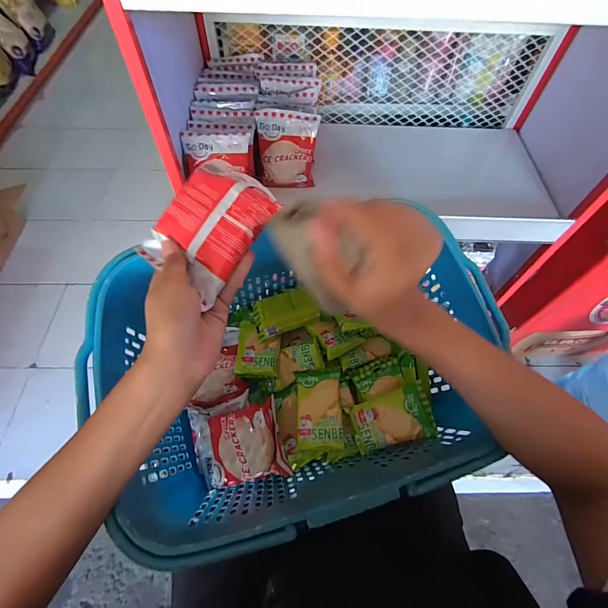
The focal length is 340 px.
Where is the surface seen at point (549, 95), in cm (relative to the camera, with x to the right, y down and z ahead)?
(42.4, -36.1, 58.9)

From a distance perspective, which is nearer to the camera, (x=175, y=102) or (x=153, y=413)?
(x=153, y=413)

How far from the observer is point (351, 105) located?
64.6 cm

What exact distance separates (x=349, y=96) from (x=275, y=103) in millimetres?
185

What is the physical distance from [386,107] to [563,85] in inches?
11.18

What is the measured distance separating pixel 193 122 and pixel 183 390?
1.384ft

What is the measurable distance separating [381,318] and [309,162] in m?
0.360

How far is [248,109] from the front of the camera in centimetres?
51.4

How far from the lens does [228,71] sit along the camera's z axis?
0.562m

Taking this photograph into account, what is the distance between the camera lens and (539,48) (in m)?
0.568

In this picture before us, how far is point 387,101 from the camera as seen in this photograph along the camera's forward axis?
642 millimetres

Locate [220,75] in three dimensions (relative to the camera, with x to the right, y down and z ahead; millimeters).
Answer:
(-136, -373, 556)

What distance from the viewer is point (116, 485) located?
0.241 metres

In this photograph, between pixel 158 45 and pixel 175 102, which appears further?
pixel 175 102

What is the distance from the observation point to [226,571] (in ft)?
1.310

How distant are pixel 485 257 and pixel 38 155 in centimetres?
182.8

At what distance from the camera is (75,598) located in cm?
87.6

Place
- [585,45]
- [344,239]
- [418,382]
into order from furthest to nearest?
[585,45] > [418,382] > [344,239]

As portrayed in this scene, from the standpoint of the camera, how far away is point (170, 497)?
33.8 cm

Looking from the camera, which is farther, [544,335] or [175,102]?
[544,335]

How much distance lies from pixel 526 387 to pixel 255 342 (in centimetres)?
31.5

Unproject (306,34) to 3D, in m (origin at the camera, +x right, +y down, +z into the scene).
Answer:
(0.003, -0.445, 0.561)

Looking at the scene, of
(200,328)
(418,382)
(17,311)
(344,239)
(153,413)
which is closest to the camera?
(344,239)
